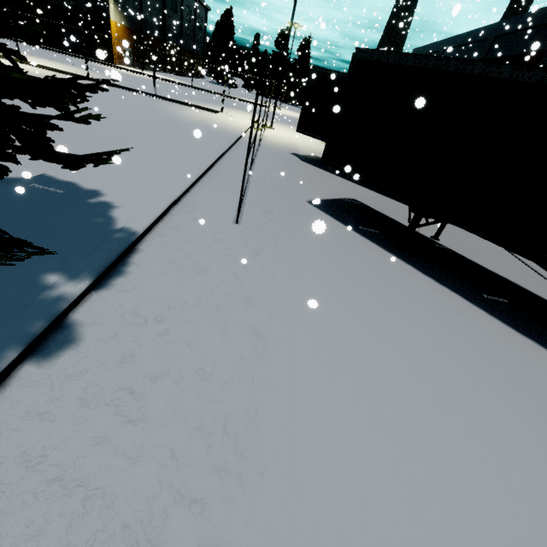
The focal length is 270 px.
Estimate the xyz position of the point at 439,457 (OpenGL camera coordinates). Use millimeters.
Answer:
(1855, -2056, -3053)

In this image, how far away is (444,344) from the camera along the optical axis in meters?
4.71

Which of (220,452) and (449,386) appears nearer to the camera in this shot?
(220,452)

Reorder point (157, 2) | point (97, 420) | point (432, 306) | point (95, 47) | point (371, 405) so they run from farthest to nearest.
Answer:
1. point (157, 2)
2. point (95, 47)
3. point (432, 306)
4. point (371, 405)
5. point (97, 420)

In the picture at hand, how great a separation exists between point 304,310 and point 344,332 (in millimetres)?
723

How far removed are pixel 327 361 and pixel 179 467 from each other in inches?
86.3

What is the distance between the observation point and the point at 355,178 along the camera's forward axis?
25.2 feet

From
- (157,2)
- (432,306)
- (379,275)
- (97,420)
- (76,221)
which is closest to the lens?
(97,420)

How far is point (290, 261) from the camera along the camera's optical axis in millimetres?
5820

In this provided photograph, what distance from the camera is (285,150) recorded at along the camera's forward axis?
50.8 ft

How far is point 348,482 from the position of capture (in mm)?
2670

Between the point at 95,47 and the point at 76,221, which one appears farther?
the point at 95,47

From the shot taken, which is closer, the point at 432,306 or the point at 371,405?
the point at 371,405

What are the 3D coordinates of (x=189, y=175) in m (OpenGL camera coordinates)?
(-1.80, 2.10, -5.86)

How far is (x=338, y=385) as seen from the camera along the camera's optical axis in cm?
354

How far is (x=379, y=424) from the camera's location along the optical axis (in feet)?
10.6

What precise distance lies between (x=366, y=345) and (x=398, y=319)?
118 centimetres

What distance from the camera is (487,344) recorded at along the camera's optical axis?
4973mm

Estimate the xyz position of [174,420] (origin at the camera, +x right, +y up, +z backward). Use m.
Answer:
(-0.96, -1.42, -2.65)

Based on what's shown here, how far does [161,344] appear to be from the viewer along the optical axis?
10.9 ft

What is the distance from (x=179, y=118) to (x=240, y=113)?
998 centimetres

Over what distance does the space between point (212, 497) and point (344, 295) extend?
381cm

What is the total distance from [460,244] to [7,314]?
1123 centimetres
